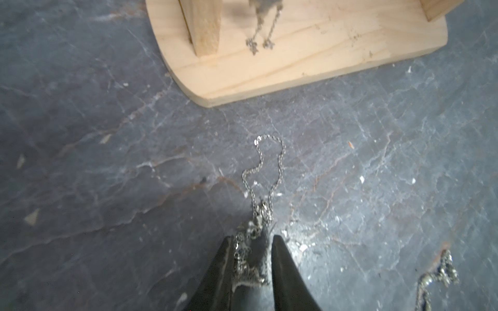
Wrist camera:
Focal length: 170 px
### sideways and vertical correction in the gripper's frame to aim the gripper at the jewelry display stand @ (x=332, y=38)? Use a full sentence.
The sideways and vertical offset from the gripper's axis to the jewelry display stand @ (x=332, y=38) is 5.8 cm right and 9.9 cm up.

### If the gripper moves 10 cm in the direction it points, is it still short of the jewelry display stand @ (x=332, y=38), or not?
nope

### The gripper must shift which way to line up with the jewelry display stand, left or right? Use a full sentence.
To grasp the jewelry display stand, the jaws have to slide right.

